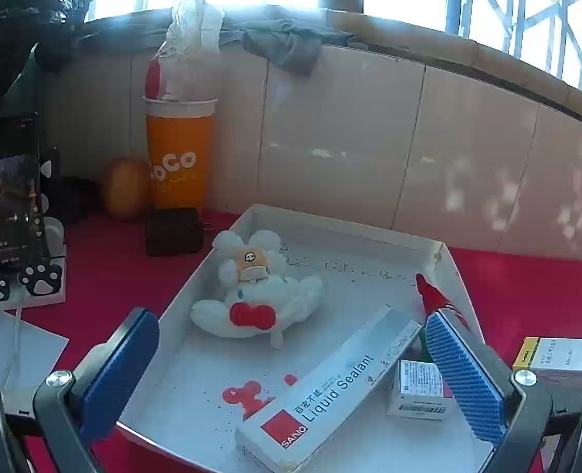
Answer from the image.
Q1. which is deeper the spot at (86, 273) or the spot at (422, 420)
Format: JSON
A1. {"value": "spot at (86, 273)"}

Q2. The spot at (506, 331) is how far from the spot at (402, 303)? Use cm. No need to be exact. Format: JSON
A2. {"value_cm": 13}

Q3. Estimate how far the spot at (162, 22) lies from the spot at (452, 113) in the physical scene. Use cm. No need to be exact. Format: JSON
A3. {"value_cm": 41}

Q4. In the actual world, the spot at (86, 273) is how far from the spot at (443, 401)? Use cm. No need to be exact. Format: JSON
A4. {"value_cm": 35}

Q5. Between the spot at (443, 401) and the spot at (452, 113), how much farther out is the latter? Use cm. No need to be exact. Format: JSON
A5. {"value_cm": 18}

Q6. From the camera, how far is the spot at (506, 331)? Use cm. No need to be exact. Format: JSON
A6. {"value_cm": 29}

